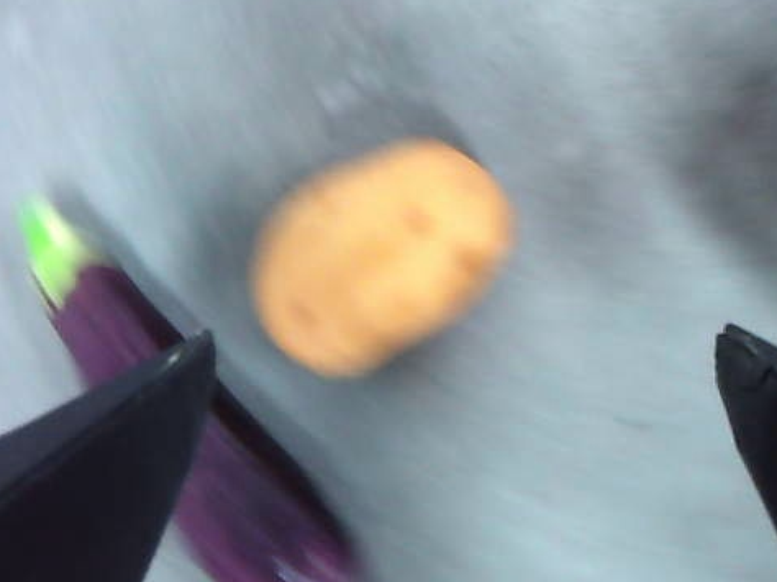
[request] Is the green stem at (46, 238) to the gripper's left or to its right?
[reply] left
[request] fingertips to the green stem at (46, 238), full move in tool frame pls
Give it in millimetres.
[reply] 152 to the left, then 35 down, then 134 forward
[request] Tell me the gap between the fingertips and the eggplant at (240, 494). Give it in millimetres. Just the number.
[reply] 146
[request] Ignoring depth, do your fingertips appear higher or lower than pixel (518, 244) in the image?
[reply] Lower.
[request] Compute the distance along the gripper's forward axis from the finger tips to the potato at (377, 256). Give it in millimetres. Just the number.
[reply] 103
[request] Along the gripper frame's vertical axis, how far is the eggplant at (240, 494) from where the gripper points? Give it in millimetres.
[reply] 100 down
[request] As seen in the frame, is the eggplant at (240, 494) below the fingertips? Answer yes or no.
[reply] Yes.
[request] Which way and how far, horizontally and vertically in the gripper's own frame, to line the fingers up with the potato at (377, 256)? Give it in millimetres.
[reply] 29 to the left, then 28 down
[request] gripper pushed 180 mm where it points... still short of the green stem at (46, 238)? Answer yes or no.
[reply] No.
